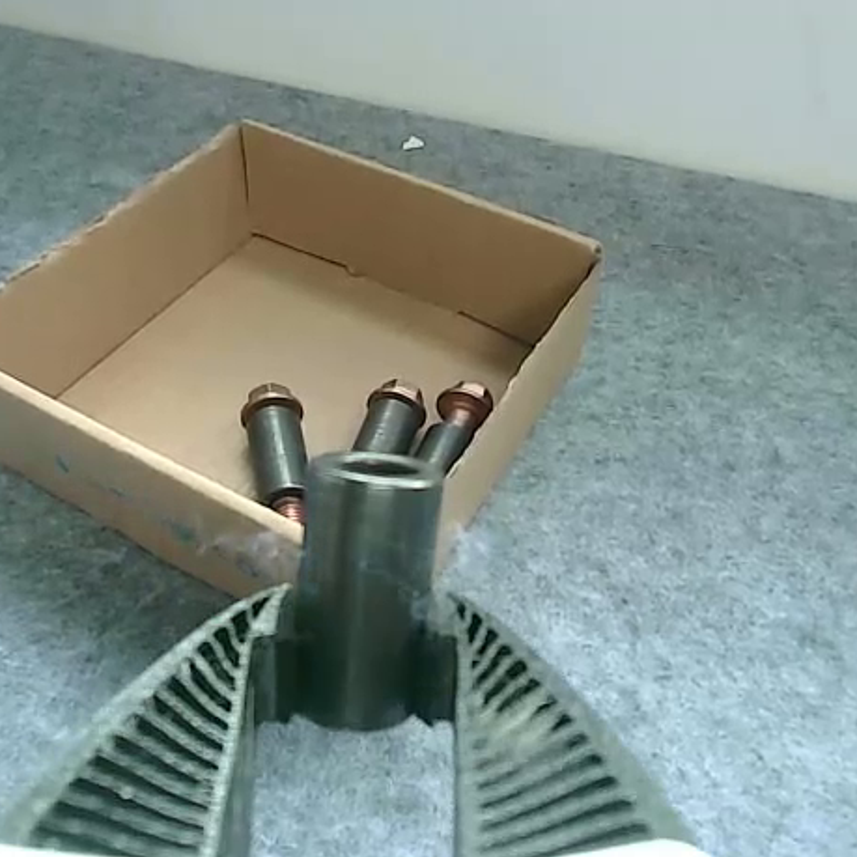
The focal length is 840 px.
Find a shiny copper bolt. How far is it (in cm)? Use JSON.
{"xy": [273, 411], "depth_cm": 27.1}
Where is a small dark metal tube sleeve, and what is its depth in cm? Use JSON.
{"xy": [365, 589], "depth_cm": 10.7}
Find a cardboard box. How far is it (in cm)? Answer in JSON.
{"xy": [284, 260], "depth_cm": 35.0}
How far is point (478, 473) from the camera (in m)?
0.244
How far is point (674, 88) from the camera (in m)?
0.389
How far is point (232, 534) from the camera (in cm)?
21.7
